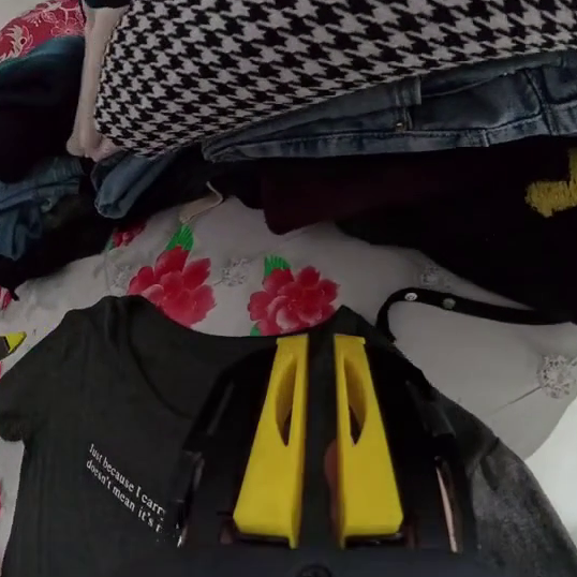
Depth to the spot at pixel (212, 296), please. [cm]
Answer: roughly 31.5 centimetres
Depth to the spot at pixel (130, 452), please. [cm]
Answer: roughly 25.0 centimetres
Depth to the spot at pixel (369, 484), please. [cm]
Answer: roughly 5.8 centimetres
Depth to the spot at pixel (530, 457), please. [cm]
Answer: roughly 14.7 centimetres
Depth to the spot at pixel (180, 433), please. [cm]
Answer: roughly 24.5 centimetres
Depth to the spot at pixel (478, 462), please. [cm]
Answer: roughly 14.8 centimetres
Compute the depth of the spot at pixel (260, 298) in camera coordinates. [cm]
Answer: roughly 29.2 centimetres
